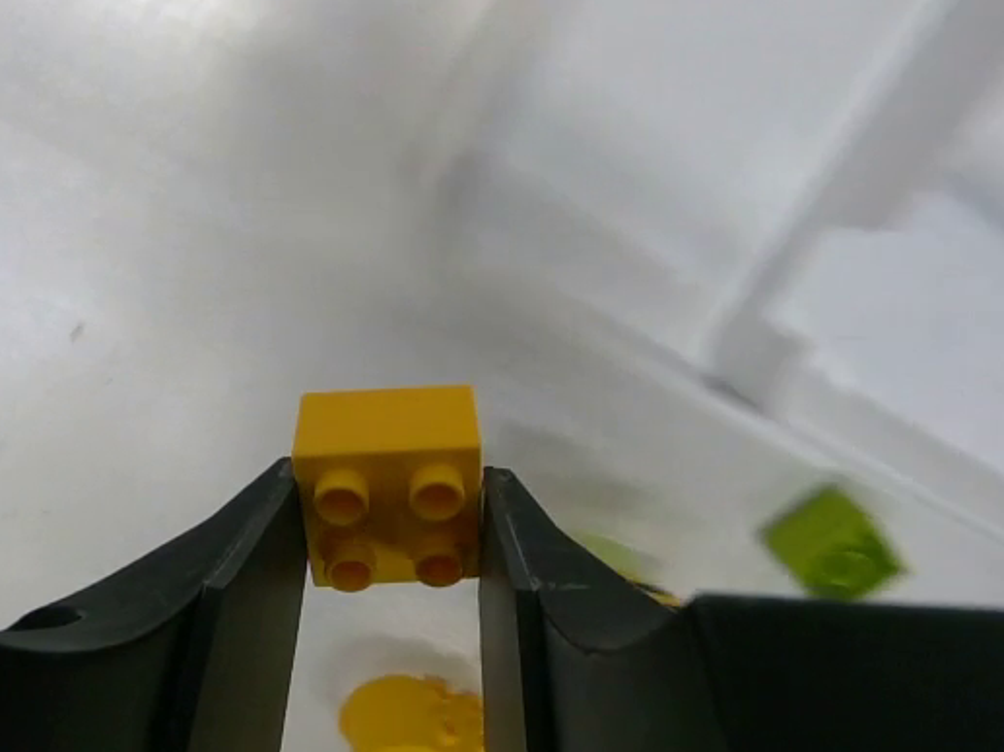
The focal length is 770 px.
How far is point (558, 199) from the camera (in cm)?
20.9
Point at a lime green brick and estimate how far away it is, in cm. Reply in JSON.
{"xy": [828, 539], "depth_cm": 24.9}
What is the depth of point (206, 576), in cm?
8.9
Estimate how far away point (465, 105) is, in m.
0.20
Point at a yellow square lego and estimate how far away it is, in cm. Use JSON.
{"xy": [387, 457], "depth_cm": 13.0}
